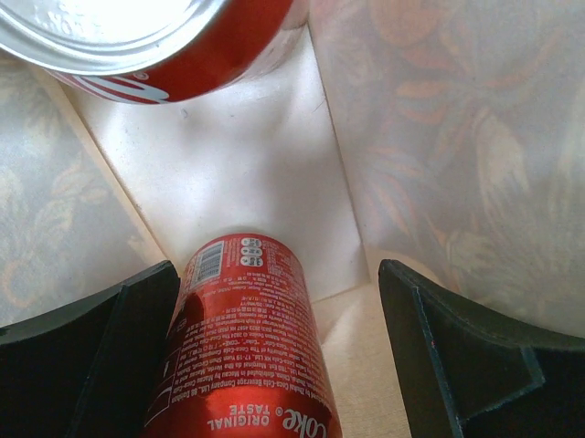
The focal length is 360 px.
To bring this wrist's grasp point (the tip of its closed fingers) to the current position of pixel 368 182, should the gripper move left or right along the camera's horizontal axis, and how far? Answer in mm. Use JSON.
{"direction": "right", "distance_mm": 38}

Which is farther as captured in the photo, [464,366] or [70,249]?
[70,249]

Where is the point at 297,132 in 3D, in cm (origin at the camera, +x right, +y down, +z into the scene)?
(0.1, -4.0, 15.7)

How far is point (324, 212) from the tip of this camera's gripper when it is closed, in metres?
0.04

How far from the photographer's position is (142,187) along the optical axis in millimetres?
167

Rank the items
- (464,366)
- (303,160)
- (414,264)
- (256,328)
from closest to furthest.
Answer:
(464,366), (256,328), (414,264), (303,160)

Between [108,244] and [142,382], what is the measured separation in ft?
0.23

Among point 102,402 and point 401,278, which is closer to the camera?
point 102,402

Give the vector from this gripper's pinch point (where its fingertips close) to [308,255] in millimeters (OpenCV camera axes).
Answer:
(14, -2, 35)

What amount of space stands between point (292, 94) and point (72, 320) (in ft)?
0.37

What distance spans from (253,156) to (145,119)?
0.160 feet

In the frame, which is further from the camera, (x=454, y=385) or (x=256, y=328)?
(x=256, y=328)

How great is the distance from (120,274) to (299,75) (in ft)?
0.38

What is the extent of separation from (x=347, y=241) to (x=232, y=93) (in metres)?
0.09

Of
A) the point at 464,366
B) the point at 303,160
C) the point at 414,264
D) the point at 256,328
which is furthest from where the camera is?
the point at 303,160

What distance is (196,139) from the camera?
0.16 m

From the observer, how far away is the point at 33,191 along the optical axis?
13.4 cm

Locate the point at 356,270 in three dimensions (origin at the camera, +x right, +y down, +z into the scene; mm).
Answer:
(32, 24, 187)

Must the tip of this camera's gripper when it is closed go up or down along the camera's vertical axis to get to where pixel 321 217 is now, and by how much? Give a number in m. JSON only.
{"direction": "up", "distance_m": 0.022}

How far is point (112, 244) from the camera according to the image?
159 mm

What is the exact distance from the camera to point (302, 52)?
14.3 cm

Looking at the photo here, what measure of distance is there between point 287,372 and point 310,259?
0.09 meters

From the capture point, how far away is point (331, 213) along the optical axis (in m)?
0.17

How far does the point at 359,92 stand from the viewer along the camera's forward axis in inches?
5.34

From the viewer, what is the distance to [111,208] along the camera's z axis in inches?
6.37

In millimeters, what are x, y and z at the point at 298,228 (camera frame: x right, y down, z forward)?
(1, 2, 179)

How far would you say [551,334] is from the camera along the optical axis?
0.07 meters
